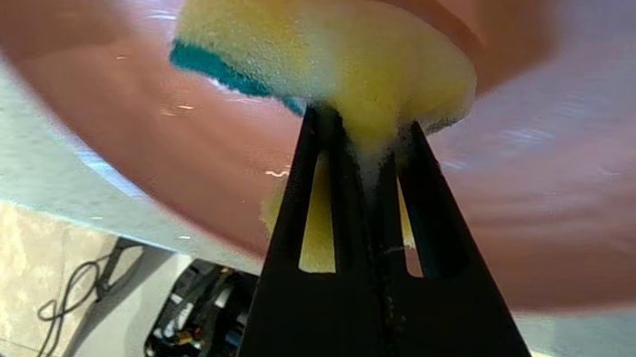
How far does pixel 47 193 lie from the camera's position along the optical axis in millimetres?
366

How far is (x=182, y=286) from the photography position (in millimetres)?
1075

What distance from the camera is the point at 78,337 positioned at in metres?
1.142

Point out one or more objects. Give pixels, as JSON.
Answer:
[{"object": "yellow foam sponge", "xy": [327, 49]}]

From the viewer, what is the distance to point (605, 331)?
0.349 metres

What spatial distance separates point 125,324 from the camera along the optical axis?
109.8 cm

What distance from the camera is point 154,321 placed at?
1092mm

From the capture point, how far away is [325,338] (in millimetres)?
76
